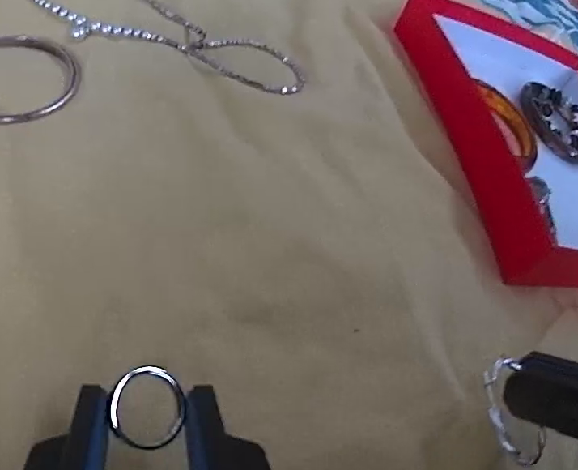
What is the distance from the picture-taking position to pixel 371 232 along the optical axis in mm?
209

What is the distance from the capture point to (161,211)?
0.18 m

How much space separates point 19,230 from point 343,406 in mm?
126

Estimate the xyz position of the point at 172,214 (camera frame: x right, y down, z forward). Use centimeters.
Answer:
(-4.2, -0.8, 17.8)

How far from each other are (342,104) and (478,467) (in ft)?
0.59

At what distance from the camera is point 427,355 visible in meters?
0.19

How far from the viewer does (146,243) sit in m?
0.17

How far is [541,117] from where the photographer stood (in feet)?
1.09

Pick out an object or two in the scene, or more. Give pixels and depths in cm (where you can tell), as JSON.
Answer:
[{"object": "yellow bedcover", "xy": [155, 227], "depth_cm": 17.2}, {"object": "plain silver ring", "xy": [146, 407]}]

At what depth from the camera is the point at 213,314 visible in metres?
0.16

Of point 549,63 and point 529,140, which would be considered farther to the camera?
point 549,63

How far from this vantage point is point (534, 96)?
1.156ft

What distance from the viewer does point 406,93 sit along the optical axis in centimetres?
28.0

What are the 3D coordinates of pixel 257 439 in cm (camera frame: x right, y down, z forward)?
(-0.7, 6.2, 14.3)

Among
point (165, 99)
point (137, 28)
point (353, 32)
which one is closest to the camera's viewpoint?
point (165, 99)

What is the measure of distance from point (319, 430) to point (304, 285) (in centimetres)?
5.3

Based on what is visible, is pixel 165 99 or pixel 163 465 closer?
pixel 163 465

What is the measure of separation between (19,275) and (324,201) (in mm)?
124
